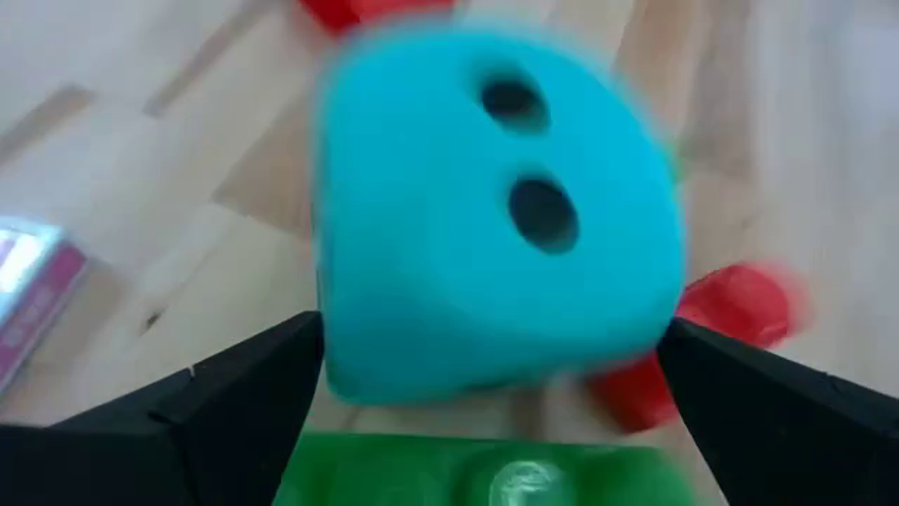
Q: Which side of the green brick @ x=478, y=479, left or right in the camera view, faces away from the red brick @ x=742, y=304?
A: Left
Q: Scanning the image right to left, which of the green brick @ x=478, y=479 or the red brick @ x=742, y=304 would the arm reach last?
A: The green brick
